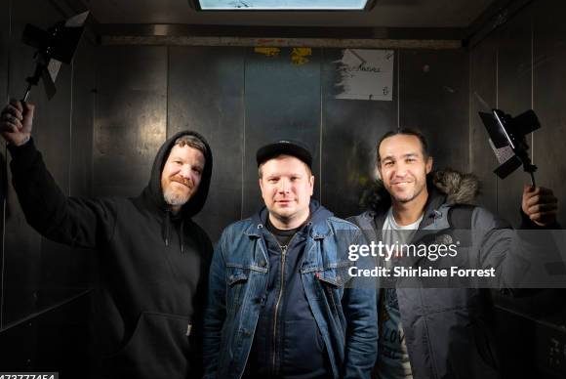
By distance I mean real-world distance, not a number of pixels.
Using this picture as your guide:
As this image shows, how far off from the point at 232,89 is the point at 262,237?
437 millimetres

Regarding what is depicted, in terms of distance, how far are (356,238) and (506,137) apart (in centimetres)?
50

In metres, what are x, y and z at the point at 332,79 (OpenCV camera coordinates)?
(0.14, -0.32, 1.18)

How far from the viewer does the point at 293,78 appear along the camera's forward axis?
118 centimetres

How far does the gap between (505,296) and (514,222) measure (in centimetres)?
21

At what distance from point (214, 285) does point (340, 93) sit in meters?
0.66

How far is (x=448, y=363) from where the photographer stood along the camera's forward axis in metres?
1.13

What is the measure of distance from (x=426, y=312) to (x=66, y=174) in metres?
1.07

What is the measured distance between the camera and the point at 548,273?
42.7 inches

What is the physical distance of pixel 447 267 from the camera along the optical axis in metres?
1.15

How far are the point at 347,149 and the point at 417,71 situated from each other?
0.98ft

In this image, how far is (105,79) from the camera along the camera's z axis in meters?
1.17

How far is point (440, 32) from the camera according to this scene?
118cm

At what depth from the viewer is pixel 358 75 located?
46.0 inches

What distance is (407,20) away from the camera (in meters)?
1.18

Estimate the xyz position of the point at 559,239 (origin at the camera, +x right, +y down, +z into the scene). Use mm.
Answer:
(727, 132, 1066)

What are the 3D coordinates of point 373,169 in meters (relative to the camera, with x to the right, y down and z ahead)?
(0.26, -0.06, 1.16)

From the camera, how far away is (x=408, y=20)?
3.89 feet
